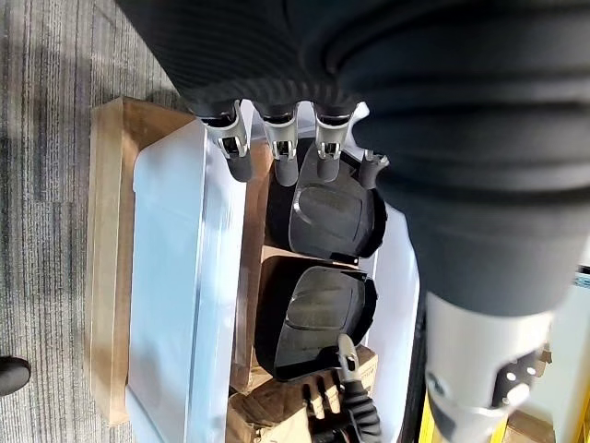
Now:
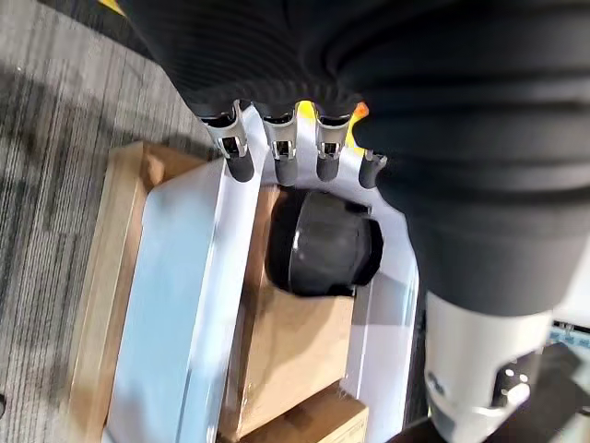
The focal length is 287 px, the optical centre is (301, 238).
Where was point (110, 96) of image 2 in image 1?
[82, 48]
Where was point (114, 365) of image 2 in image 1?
[127, 329]
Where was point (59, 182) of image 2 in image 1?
[43, 149]
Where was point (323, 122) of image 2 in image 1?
on the gripper
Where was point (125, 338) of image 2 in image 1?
[134, 303]
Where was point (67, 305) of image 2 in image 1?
[74, 273]
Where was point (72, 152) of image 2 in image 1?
[51, 115]
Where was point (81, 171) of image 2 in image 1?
[64, 135]
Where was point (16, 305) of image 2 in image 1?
[22, 276]
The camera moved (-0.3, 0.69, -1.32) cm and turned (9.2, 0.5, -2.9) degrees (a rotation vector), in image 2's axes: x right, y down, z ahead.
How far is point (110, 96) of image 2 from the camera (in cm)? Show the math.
Match in image 1: (82, 48)
Lens distortion: small
With the camera's turn undone = (82, 48) rotated by (-9.2, -0.5, 2.9) degrees = (106, 98)
Parallax in x = 106 − 110 = -4 px, too small to triangulate
Depth ≈ 59.4 cm
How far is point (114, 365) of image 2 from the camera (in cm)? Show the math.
Match in image 1: (127, 329)
Lens distortion: small
With the camera's turn undone = (127, 329) rotated by (-9.2, -0.5, 2.9) degrees = (106, 374)
Parallax in y = 374 − 365 = 9 px, too small to triangulate
Depth ≈ 43.7 cm
